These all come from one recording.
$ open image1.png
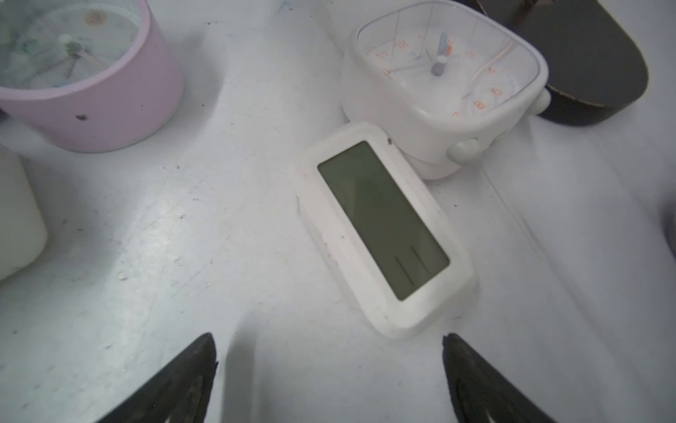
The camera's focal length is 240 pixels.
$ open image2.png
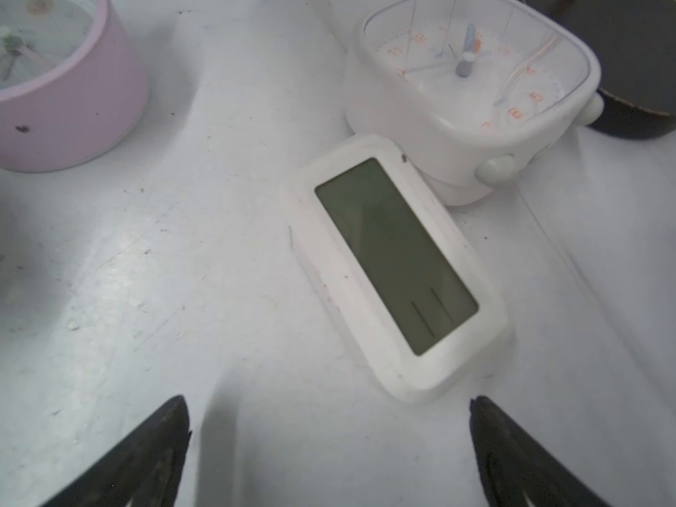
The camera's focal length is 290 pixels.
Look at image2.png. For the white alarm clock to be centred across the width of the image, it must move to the left.
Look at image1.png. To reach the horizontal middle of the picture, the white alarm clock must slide left.
